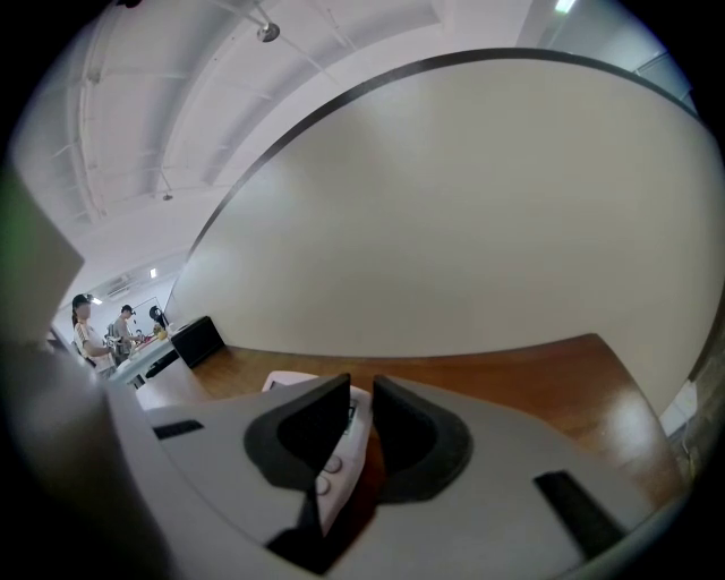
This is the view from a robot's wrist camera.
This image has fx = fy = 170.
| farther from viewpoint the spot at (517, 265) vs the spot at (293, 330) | spot at (293, 330) |
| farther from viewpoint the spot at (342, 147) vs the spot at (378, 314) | spot at (378, 314) |
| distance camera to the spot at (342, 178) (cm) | 12.4 |
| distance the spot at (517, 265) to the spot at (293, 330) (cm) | 25.9 |
